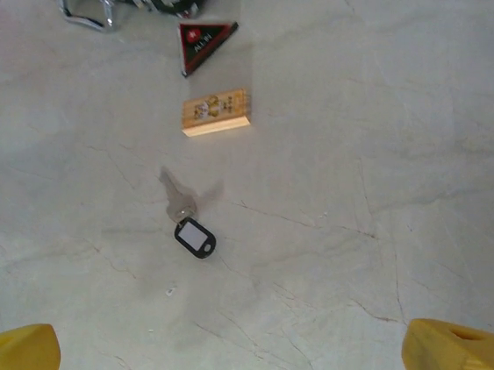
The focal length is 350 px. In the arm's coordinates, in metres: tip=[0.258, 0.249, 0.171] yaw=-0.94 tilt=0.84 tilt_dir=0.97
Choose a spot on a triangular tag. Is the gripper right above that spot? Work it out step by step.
Triangular tag: at (202, 39)
Going straight down, the gripper lands at: (311, 332)
Offset right in the image ~ -0.076 m
Offset up in the image ~ 0.265 m
Image right, in the arm's axes = (cos(yaw), sin(yaw)) = (cos(-0.94), sin(-0.94)) = (0.590, -0.808)
Image up, in the arm's axes = (-sin(yaw), cos(yaw)) = (0.808, 0.590)
Move = offset right * image right + offset up * image up = -0.076 * (0.590, -0.808) + 0.265 * (0.808, 0.590) = (0.169, 0.218) m
Goal = tip + move = (0.258, 0.249) + (0.169, 0.218) = (0.427, 0.467) m
Distance to move = sqrt(0.169**2 + 0.218**2) = 0.276 m
Lined up (within 0.02 m)? 0.276 >= 0.02, so no
